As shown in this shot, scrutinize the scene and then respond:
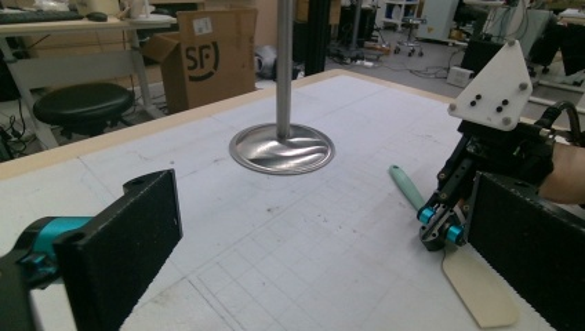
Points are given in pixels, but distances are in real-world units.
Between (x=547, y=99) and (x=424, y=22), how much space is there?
6.847 feet

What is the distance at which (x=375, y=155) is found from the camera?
0.432m

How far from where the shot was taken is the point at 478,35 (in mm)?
3202

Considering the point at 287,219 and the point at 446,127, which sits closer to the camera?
the point at 287,219

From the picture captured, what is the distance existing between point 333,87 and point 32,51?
73.97 inches

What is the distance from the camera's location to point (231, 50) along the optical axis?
1826 mm

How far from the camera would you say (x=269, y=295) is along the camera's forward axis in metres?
0.232

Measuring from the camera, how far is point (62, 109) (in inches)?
39.58

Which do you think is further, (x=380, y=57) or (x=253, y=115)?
(x=380, y=57)

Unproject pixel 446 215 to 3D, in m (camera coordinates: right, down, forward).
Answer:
(0.142, 0.046, 0.275)

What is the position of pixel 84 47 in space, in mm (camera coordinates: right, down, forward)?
(-1258, -715, 1797)

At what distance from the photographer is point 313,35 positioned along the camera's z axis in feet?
5.344

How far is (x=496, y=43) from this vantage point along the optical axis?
2869 millimetres

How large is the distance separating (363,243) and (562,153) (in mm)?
199

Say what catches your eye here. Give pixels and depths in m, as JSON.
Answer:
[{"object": "teal handle", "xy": [404, 185], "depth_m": 0.360}, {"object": "cream blade", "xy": [480, 291], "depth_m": 0.244}]

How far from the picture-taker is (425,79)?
3123mm

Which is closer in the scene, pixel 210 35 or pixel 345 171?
pixel 345 171

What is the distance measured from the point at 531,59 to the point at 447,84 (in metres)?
1.153
